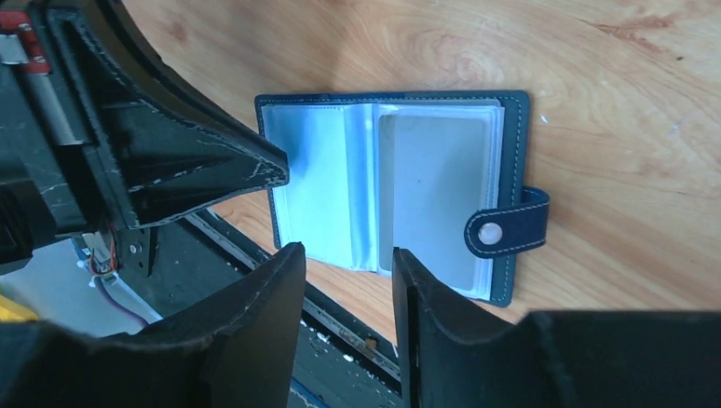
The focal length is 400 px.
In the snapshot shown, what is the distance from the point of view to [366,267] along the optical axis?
231 millimetres

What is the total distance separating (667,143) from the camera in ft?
0.493

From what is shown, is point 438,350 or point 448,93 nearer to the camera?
point 438,350

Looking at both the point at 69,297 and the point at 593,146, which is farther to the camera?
the point at 69,297

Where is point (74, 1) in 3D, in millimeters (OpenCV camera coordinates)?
(-98, -69, 136)

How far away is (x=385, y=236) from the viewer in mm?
217

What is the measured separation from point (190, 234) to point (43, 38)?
0.720ft

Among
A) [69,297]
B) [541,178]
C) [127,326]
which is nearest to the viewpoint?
[541,178]

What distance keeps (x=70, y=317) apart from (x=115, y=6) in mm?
522

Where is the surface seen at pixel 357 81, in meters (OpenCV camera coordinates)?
(-0.002, -0.064, 0.211)

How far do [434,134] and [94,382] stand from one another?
0.168 m

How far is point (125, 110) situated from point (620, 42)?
196 millimetres

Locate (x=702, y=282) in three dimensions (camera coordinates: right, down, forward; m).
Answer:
(0.137, 0.031, 0.157)

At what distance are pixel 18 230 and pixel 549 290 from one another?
1.266ft

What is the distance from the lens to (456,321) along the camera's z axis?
0.077m

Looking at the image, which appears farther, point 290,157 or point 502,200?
point 290,157

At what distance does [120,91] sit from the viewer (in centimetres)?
15.7

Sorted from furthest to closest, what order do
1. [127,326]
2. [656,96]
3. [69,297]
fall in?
[69,297], [127,326], [656,96]

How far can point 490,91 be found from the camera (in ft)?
0.573

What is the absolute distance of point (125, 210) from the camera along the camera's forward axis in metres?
0.179

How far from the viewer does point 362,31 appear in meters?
0.201

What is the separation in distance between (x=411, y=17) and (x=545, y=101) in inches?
2.85

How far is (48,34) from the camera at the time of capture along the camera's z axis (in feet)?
0.429
